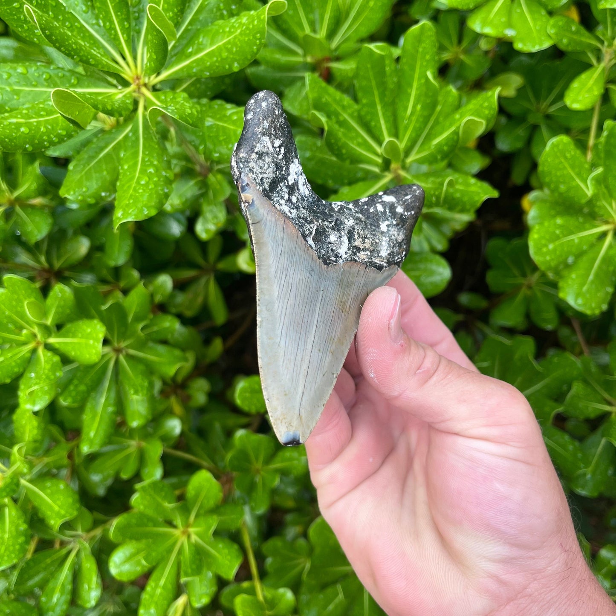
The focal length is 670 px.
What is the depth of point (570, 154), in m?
0.28
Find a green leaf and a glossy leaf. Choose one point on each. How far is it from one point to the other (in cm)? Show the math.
Green leaf: at (416, 82), depth ≈ 27.9 cm
Glossy leaf: at (142, 174), depth ≈ 25.1 cm
Gap in the image plane ≈ 11.7 cm
Depth gap = 27.9 - 25.1 = 2.8 cm
Straight-line distance = sqrt(gap in the image plane^2 + depth gap^2) = sqrt(11.7^2 + 2.8^2) = 12.0 cm
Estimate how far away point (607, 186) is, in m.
0.29
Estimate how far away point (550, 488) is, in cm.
26.3
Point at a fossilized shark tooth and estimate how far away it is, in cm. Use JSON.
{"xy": [310, 265], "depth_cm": 23.5}
